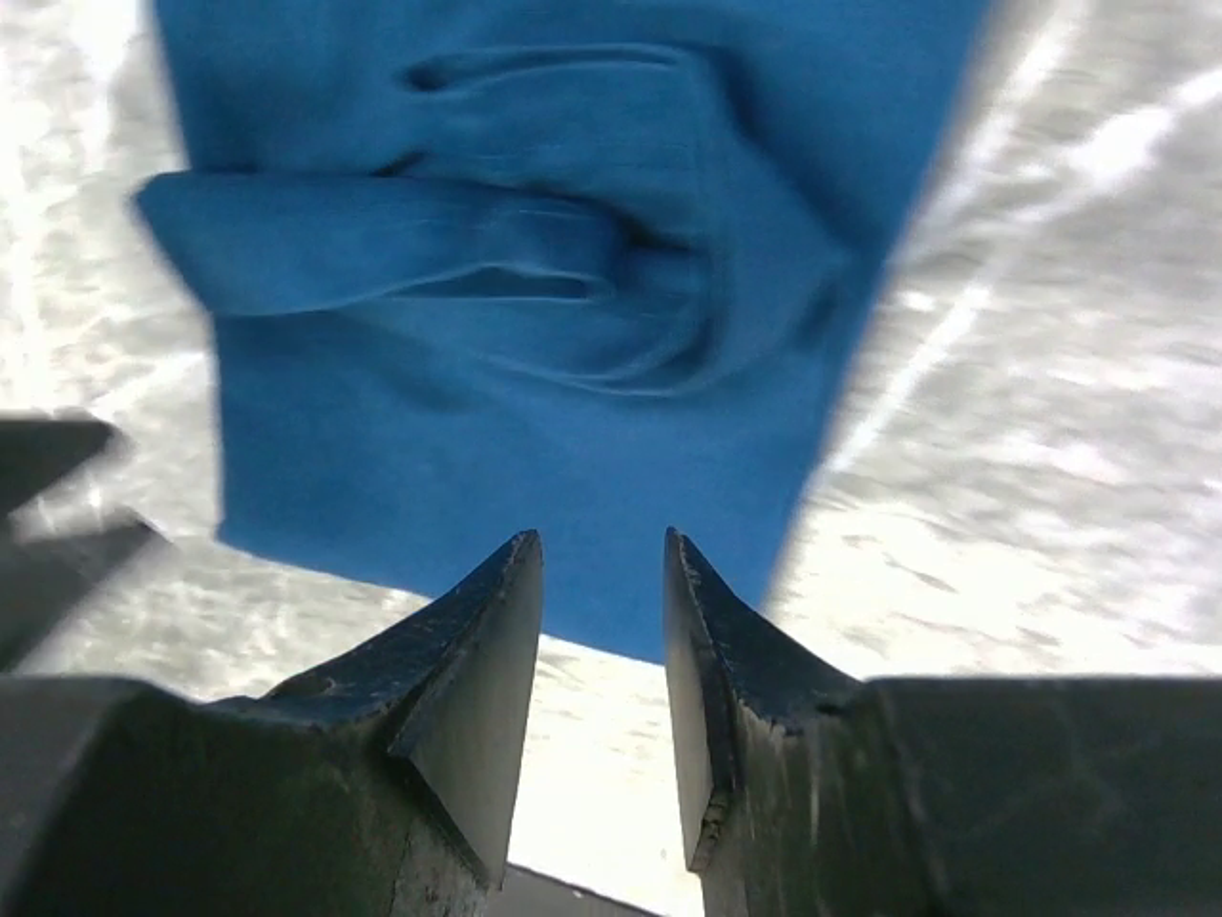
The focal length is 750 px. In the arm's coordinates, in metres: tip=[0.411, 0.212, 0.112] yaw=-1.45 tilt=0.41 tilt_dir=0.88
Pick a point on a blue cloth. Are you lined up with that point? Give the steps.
Blue cloth: pixel (531, 262)
Where the gripper would land: (687, 380)
Error right in the image ≈ -0.032 m
Error up in the image ≈ 0.039 m
Image right, in the arm's axes = (cos(yaw), sin(yaw)) = (cos(-1.45), sin(-1.45)) = (0.121, -0.993)
Image up, in the arm's axes = (-sin(yaw), cos(yaw)) = (0.993, 0.121)
Move = error right × image right + error up × image up = -0.032 × (0.121, -0.993) + 0.039 × (0.993, 0.121) = (0.035, 0.036) m
Target = tip + move = (0.411, 0.212) + (0.035, 0.036) = (0.446, 0.248) m
Length of the move = √(0.035² + 0.036²) = 0.050 m
Lined up (within 0.02 m)? 0.050 ≥ 0.02, so no
